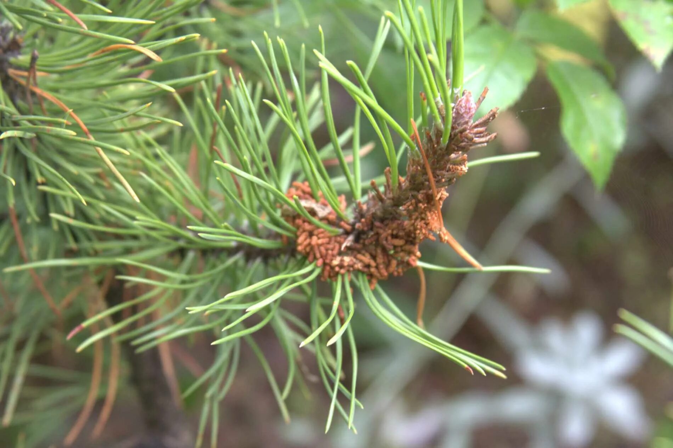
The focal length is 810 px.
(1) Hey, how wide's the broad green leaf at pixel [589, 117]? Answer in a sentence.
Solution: A gripper closing on the broad green leaf at pixel [589, 117] needs an opening of about 0.8 inches.
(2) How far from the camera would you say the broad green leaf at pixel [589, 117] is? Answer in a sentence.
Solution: The photo places the broad green leaf at pixel [589, 117] at a depth of 10.2 inches.
